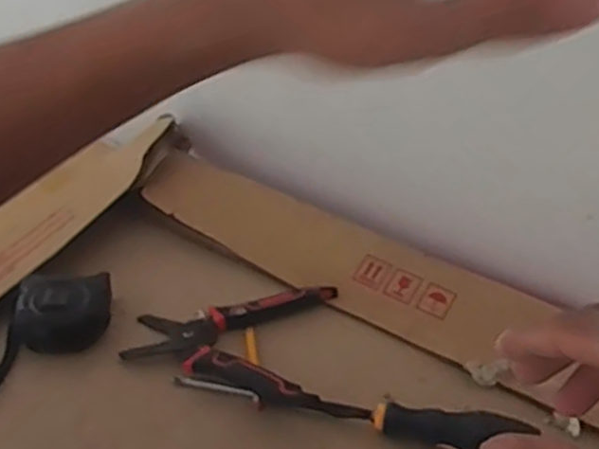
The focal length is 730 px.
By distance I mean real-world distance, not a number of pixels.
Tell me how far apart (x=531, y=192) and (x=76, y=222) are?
381 mm

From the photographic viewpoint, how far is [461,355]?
550 mm

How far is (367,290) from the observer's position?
600 mm

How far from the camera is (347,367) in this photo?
1.843 ft

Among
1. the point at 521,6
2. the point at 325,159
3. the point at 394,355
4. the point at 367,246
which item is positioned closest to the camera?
the point at 521,6

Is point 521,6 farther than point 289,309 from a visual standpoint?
No

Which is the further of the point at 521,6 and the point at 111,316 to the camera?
the point at 111,316

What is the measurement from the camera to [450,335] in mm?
562

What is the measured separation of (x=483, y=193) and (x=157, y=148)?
298 millimetres

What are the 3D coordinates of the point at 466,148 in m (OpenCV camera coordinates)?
(0.140, -0.064, 0.610)

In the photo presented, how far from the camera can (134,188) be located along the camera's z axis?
2.170ft

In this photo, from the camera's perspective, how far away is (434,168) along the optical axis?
63.2cm

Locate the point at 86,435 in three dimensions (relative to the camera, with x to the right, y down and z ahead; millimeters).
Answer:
(-146, 145, 495)

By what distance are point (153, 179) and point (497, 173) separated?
314 millimetres

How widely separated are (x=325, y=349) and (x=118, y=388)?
0.528 ft

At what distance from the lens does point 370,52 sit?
9.45 inches

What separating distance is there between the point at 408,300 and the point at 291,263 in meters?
0.107

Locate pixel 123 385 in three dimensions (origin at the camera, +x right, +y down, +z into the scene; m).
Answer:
(-0.129, 0.118, 0.529)

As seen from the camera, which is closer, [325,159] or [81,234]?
[81,234]

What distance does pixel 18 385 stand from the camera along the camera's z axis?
52.5cm

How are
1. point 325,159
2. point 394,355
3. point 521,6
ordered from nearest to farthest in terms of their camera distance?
point 521,6, point 394,355, point 325,159

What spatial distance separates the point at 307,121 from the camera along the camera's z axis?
687 mm

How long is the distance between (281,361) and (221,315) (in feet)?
0.198
